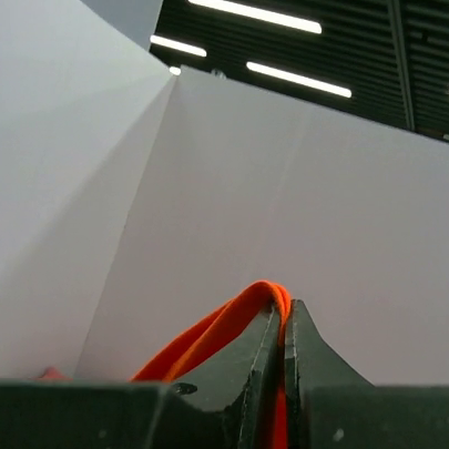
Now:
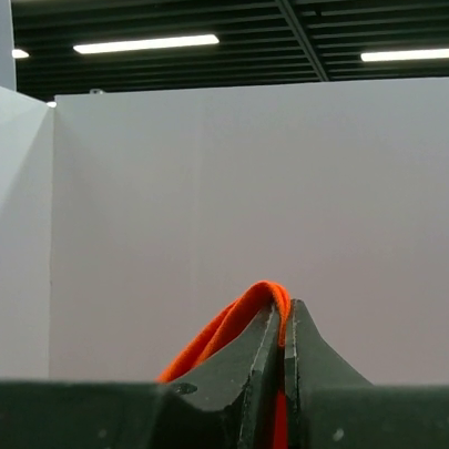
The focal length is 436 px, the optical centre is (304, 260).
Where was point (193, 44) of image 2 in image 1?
[298, 28]
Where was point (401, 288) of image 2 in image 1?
[429, 339]
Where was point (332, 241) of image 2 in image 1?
[382, 277]
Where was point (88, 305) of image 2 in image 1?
[149, 257]
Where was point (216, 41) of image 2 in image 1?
[319, 31]
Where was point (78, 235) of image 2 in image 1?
[160, 194]
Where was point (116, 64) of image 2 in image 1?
[218, 22]
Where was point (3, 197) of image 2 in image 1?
[113, 145]
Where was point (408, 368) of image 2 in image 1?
hidden
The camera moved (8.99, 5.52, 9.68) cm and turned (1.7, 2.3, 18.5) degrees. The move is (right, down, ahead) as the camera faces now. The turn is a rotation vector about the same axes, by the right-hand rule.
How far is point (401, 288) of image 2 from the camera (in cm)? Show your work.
In image 1: (429, 339)
Lens distortion: small
Corrected for the turn = (429, 339) rotated by (-1.7, -2.3, -18.5) degrees = (431, 310)
Shift in x = 431 − 401 = 30 px
Pixels from centre = 431 − 304 = 127 px
Depth = (focal length × move right − pixels from centre × move ahead) / shift = (436 × 8.99 − 127 × 9.68) / 30 = (3919.64 − 1229.36) / 30 = 2690.28 / 30 = 89.7 cm
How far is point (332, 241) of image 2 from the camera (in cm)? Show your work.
In image 1: (382, 277)
Lens distortion: small
Corrected for the turn = (382, 277) rotated by (-1.7, -2.3, -18.5) degrees = (368, 267)
Shift in x = 368 − 332 = 36 px
Pixels from centre = 368 − 304 = 64 px
Depth = (focal length × move right − pixels from centre × move ahead) / shift = (436 × 8.99 − 64 × 9.68) / 36 = (3919.64 − 619.52) / 36 = 3300.12 / 36 = 91.7 cm
